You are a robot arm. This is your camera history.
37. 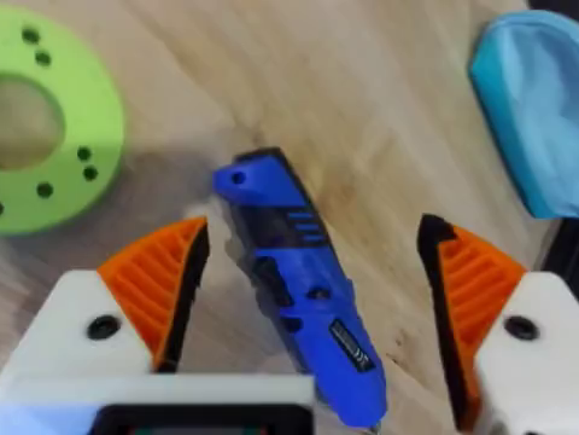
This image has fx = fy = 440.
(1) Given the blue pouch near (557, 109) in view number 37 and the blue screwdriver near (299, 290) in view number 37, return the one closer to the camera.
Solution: blue screwdriver
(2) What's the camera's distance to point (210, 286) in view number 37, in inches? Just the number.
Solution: 10.1
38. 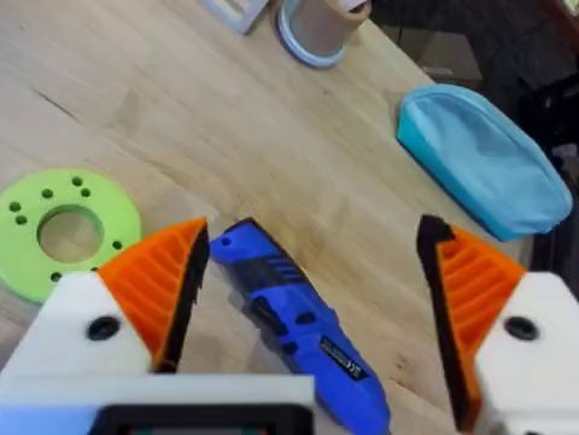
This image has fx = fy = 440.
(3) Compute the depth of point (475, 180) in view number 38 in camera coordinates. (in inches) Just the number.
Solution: 19.0
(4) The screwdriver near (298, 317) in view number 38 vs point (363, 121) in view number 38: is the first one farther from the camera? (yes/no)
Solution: No.
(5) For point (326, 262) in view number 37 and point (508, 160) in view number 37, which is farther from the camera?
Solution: point (508, 160) in view number 37
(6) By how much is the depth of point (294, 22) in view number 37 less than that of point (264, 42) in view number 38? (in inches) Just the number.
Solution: 6.1
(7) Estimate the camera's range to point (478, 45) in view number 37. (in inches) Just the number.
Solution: 15.1
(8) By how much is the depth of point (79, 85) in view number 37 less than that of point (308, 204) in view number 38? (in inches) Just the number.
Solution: 8.6
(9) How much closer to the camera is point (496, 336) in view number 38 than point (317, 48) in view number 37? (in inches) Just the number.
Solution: 6.4
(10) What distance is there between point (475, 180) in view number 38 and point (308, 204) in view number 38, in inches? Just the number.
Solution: 8.2
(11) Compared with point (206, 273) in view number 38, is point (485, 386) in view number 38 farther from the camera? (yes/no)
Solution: No.
